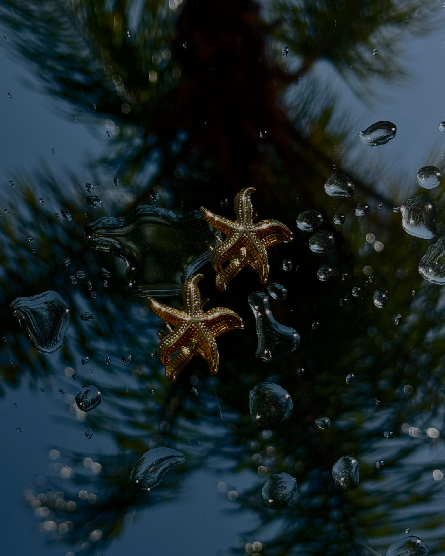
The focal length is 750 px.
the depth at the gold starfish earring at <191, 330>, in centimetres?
16
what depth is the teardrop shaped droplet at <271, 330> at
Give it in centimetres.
16
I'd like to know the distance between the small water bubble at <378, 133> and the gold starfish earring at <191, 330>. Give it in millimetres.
59
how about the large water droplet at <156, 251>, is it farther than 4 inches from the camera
yes
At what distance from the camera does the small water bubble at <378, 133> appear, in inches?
6
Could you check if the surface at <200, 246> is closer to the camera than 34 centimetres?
yes
